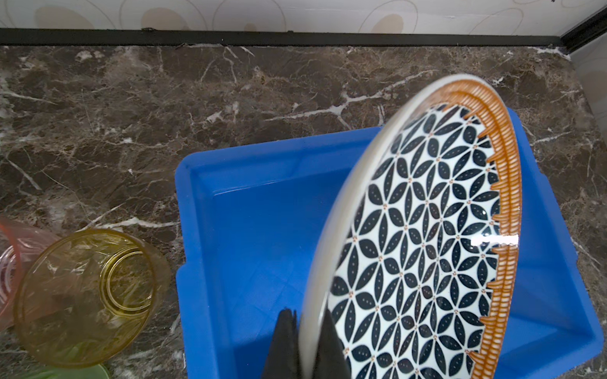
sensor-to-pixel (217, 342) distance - 198 mm.
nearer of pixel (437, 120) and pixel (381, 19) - Pixel (437, 120).
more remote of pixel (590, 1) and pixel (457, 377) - Pixel (590, 1).
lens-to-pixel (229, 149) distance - 213 mm.
